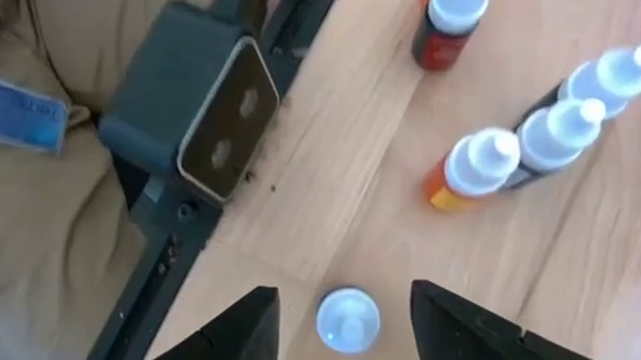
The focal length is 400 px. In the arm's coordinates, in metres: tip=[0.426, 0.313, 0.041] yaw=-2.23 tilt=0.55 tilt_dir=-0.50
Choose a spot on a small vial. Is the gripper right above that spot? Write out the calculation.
Small vial: pixel (348, 315)
Going straight down, the gripper lands at: (346, 294)
Error right in the image ≈ 0.000 m
Error up in the image ≈ -0.006 m
Image right, in the arm's axes = (cos(yaw), sin(yaw)) = (cos(-2.23), sin(-2.23)) = (-0.612, -0.790)
Image up, in the arm's axes = (-sin(yaw), cos(yaw)) = (0.790, -0.612)
Move = error right * image right + error up * image up = 0.000 * (-0.612, -0.790) + (-0.006) * (0.790, -0.612) = (-0.005, 0.004) m
New position = tip + move = (0.426, 0.313) + (-0.005, 0.004) = (0.421, 0.317) m
Distance to move = sqrt((-0.005)^2 + 0.004^2) = 0.006 m
Lined up (within 0.02 m)? 0.006 < 0.02, so yes
